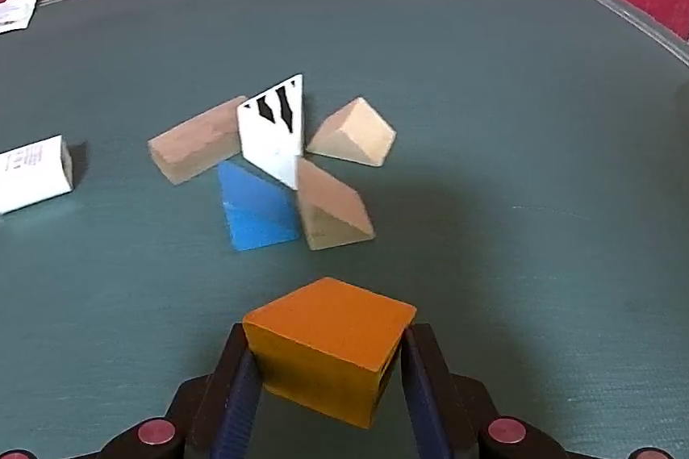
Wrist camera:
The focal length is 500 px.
(1) In the real world, how wide is the orange block?
Solution: 3.1 cm
(2) How far back from the lens is the orange block?
Solution: 9.8 cm
(3) camera to the paper slip distance pls
Solution: 41.9 cm
